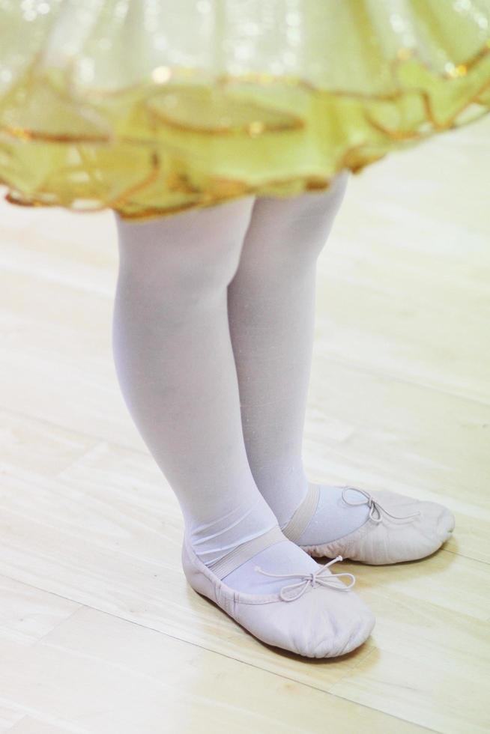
depth excess of the ballet shoe bow at (x=310, y=580) over the surface at (x=177, y=196): 228 millimetres.
Euclidean the ballet shoe bow at (x=310, y=580)–the ballet shoe at (x=287, y=610): 28 millimetres.
front-most of the surface at (x=296, y=82), the elastic strap across shoe at (x=246, y=552): The surface at (x=296, y=82).
